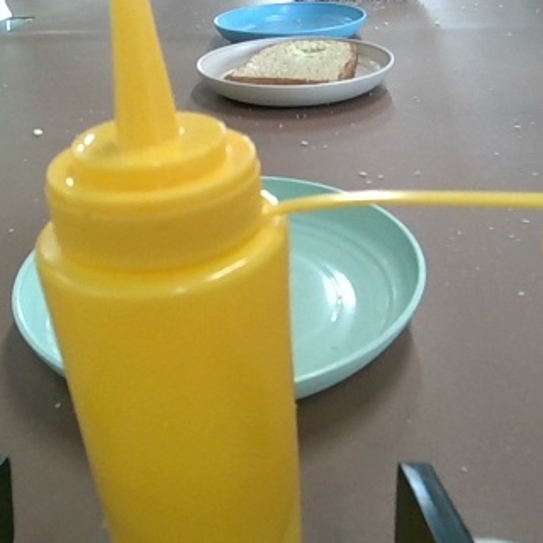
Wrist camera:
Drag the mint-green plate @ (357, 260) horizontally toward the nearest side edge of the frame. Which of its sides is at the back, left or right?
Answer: Left
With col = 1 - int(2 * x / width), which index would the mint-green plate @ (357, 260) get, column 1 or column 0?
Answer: Column 0
